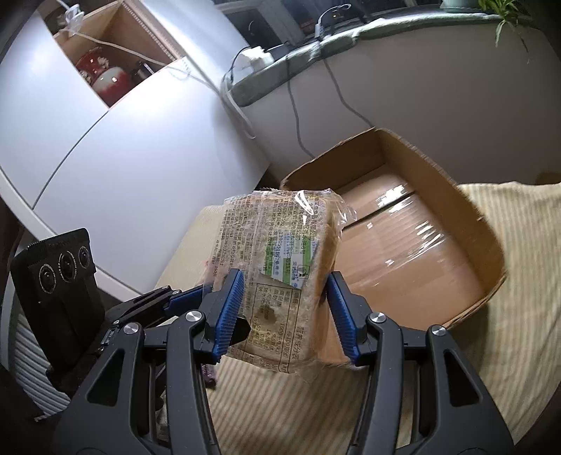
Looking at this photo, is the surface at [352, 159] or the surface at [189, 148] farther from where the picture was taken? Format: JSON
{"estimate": "surface at [189, 148]"}
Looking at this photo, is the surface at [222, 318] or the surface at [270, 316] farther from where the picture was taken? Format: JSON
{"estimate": "surface at [270, 316]"}
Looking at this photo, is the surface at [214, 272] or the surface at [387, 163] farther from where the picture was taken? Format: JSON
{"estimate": "surface at [387, 163]"}
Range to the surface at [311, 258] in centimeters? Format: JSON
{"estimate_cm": 10.5}
